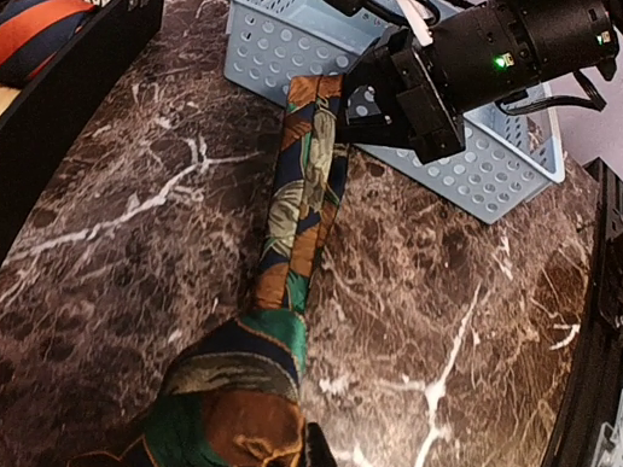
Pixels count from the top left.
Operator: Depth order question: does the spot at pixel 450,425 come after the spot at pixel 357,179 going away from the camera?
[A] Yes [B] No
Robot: B
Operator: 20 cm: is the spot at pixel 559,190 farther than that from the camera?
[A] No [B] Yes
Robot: B
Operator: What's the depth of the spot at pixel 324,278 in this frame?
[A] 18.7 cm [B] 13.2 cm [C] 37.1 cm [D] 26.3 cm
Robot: D
